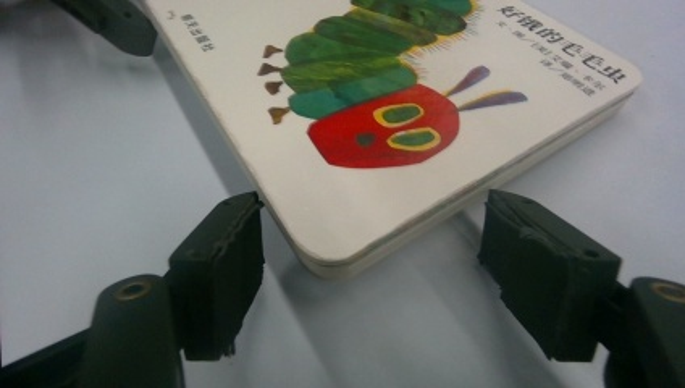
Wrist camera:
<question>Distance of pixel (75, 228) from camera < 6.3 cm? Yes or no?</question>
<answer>no</answer>
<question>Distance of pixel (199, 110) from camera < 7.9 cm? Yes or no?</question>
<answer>no</answer>
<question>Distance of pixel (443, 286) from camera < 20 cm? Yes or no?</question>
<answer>yes</answer>
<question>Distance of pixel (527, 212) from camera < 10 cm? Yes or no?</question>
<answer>yes</answer>
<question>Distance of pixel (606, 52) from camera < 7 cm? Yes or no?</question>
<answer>no</answer>
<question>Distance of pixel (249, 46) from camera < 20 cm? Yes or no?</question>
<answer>yes</answer>
